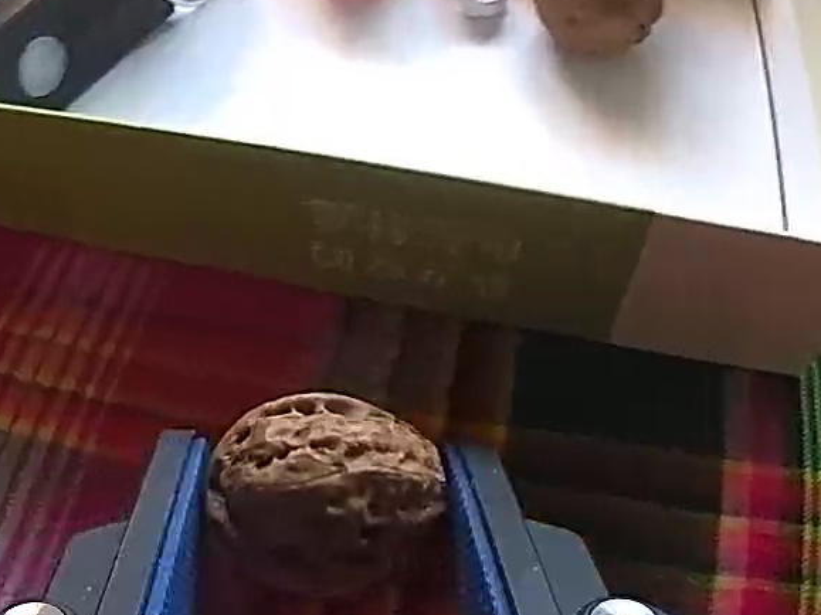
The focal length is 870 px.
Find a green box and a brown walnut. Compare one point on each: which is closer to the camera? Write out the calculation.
Green box: pixel (182, 167), depth: about 13.3 cm
Brown walnut: pixel (331, 493), depth: about 10.3 cm
Compare the depths: 10.3 < 13.3
Closer to the camera: brown walnut
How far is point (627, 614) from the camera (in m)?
0.078
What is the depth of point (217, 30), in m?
0.198
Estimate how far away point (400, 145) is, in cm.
17.2
